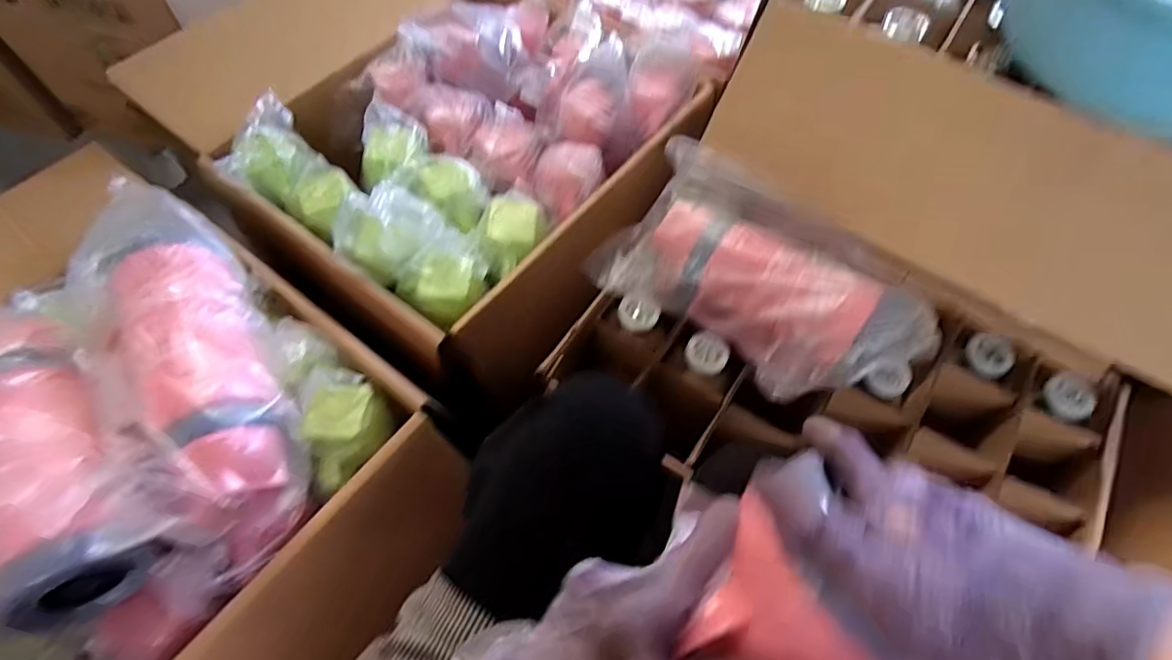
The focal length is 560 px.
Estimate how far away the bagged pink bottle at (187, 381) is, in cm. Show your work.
Opposite edges: (112, 190), (298, 526)
True size ≈ 38.0 cm
Size in pixels = sqrt((298 - 112)^2 + (526 - 190)^2) = 384 px
Distance from the camera = focal length * true size / size in pixels = 560 * 38.0 / 384 = 55.4 cm
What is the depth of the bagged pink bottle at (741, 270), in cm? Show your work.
Opposite edges: (667, 183), (931, 358)
True size ≈ 38.6 cm
Size in pixels = sqrt((931 - 667)^2 + (358 - 183)^2) = 317 px
Distance from the camera = focal length * true size / size in pixels = 560 * 38.6 / 317 = 68.2 cm
